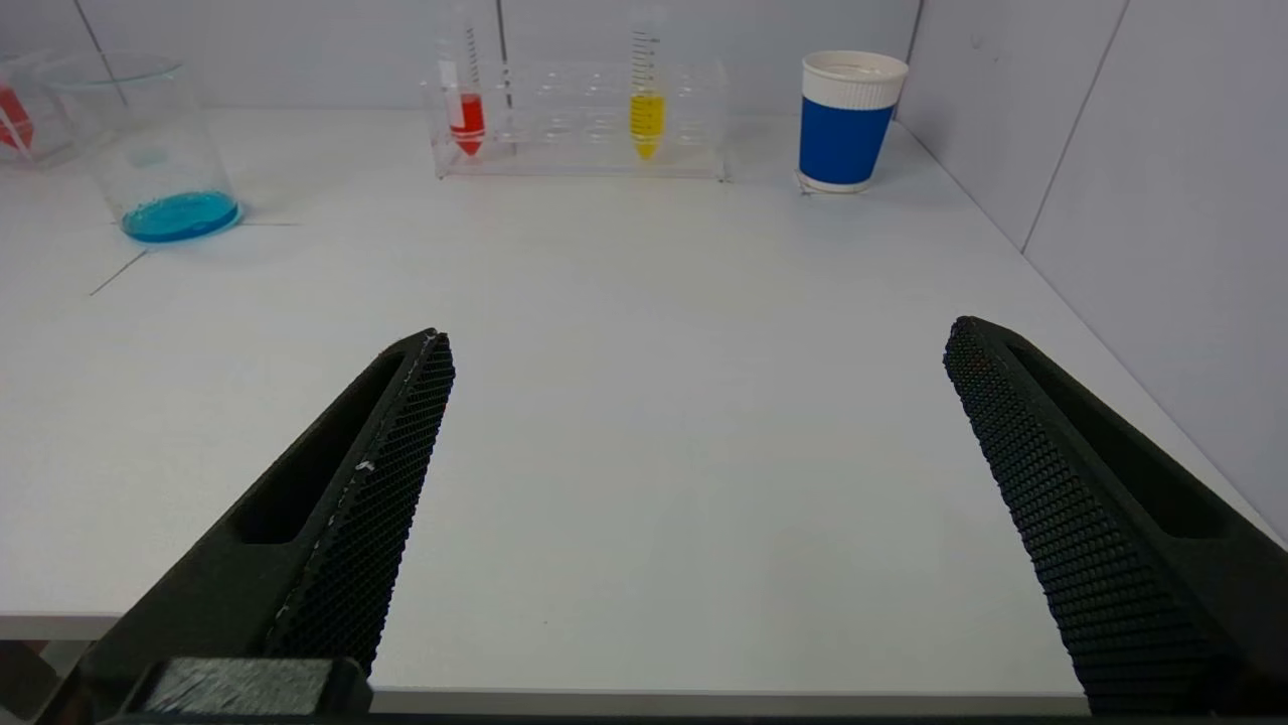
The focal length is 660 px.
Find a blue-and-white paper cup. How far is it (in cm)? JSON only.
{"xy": [851, 87], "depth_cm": 46.2}
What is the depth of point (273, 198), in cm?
50.4
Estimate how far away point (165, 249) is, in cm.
44.0
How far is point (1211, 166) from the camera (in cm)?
30.2
